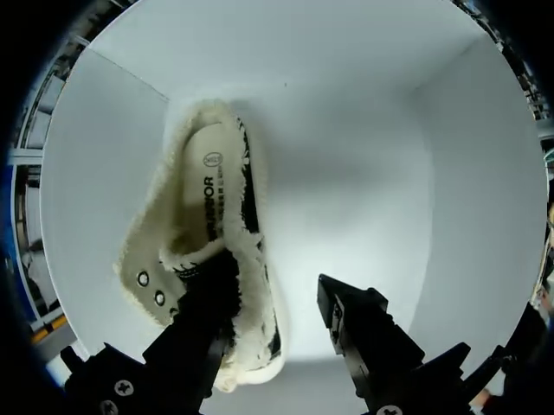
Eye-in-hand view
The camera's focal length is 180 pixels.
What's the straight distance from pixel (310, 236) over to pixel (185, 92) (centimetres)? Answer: 20 cm.
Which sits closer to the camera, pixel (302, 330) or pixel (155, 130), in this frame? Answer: Pixel (155, 130).
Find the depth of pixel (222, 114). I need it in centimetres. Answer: 11 cm.
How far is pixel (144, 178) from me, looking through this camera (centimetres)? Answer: 13 cm.
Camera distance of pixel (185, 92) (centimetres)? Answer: 15 cm.
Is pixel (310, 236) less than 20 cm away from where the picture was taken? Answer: Yes.
